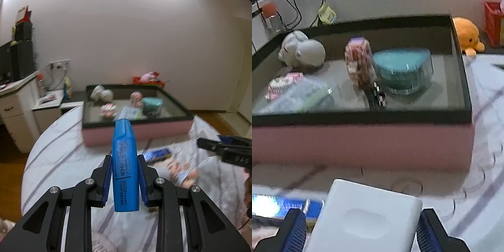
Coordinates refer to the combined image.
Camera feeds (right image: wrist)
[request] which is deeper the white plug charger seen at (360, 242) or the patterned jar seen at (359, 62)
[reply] the patterned jar
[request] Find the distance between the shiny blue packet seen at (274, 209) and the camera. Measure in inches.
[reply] 8 inches
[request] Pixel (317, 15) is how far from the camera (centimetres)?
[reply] 132 centimetres
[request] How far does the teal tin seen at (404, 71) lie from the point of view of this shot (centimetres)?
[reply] 28 centimetres
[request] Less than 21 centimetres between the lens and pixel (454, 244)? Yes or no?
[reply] yes
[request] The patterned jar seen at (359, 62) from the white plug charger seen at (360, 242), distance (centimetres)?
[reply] 24 centimetres
